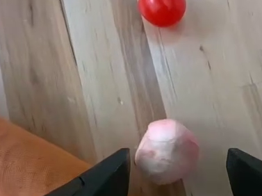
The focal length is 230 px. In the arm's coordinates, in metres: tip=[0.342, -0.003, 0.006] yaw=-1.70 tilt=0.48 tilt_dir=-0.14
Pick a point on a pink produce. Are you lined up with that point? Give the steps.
Pink produce: at (167, 151)
Spot straight below the gripper: (183, 160)
Error right in the image ~ -0.008 m
Error up in the image ~ 0.004 m
Image right, in the arm's axes = (cos(yaw), sin(yaw)) = (cos(-1.70), sin(-1.70)) = (-0.129, -0.992)
Image up, in the arm's axes = (-sin(yaw), cos(yaw)) = (0.992, -0.129)
Move = error right * image right + error up * image up = -0.008 * (-0.129, -0.992) + 0.004 * (0.992, -0.129) = (0.005, 0.007) m
New position = tip + move = (0.342, -0.003) + (0.005, 0.007) = (0.347, 0.004) m
Length of the move = sqrt(0.005**2 + 0.007**2) = 0.009 m
Lined up (within 0.02 m)? 0.009 < 0.02, so yes
